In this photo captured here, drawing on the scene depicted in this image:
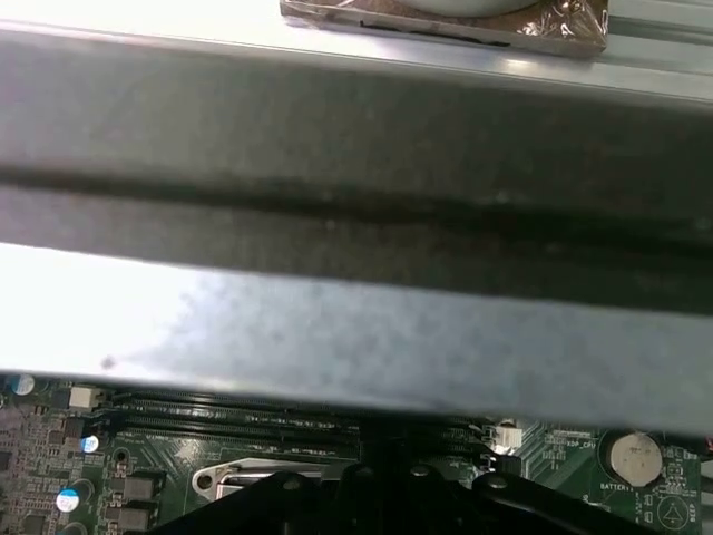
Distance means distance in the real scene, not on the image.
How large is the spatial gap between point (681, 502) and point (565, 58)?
0.203m

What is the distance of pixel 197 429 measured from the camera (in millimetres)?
164

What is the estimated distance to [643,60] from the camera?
0.221 m

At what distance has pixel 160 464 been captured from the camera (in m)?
0.162

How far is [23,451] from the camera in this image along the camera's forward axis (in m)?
0.161

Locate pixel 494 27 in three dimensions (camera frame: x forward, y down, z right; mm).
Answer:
(210, -118, 67)

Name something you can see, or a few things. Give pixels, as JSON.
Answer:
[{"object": "case wall", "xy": [357, 167]}]

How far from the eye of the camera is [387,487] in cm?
10.5

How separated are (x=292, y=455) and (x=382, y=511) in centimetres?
7.8

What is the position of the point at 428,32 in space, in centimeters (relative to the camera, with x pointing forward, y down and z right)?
(21.5, -11.7, 3.7)

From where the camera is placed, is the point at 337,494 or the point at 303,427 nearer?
the point at 337,494

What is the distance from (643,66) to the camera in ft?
0.722

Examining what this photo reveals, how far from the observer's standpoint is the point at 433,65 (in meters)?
0.215

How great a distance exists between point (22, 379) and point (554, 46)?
270 mm

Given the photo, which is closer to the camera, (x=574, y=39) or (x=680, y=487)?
(x=680, y=487)

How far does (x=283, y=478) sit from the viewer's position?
0.339ft

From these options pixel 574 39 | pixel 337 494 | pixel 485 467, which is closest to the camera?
pixel 337 494

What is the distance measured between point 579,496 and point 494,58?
199mm
